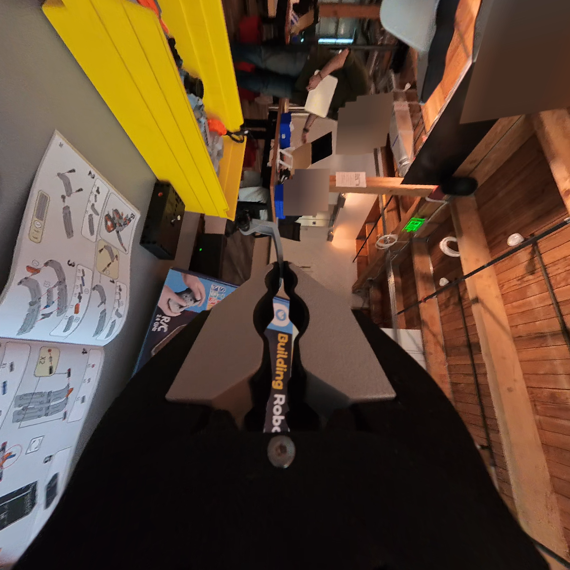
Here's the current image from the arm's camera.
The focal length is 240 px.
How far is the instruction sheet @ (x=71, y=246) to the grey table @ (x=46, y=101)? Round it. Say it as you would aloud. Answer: Twelve centimetres
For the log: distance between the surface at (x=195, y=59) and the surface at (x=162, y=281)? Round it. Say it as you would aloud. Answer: Thirty-six centimetres
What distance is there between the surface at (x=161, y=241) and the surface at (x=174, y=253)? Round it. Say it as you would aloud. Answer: Four centimetres
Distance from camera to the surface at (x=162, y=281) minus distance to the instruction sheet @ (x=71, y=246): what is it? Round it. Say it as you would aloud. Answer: Eighteen centimetres
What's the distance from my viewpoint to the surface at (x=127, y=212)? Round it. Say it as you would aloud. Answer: Thirty-one centimetres
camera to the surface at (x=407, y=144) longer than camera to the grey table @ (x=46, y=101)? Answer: Yes
